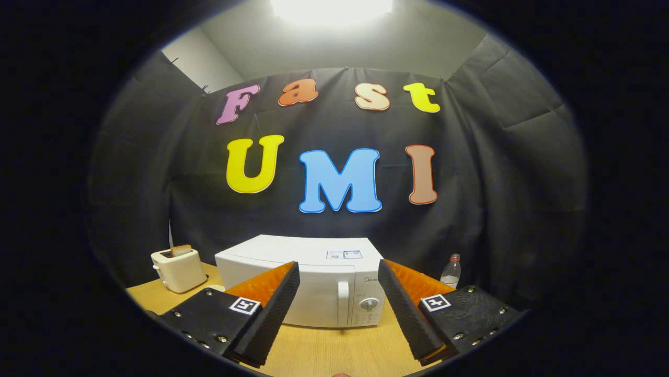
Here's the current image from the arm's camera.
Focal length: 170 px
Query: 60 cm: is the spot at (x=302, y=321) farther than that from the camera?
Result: No.
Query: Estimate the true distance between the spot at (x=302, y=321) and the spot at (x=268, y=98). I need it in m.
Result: 1.111 m.
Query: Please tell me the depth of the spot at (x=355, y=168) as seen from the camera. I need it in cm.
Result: 69.3 cm.
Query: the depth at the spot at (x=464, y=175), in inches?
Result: 24.5 in.
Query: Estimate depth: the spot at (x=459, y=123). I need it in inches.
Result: 25.9 in.
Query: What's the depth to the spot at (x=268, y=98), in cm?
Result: 75.3 cm.
